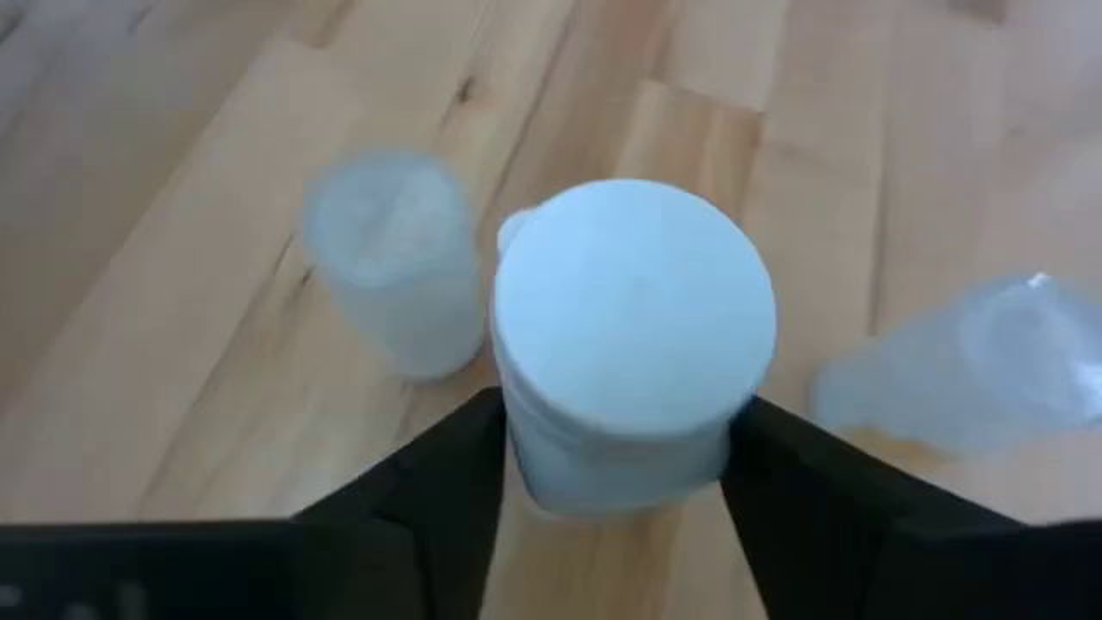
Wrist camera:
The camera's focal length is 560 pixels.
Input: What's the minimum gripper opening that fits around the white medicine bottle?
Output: 4.1 centimeters
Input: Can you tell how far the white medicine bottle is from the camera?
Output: The camera is 7.9 centimeters from the white medicine bottle.
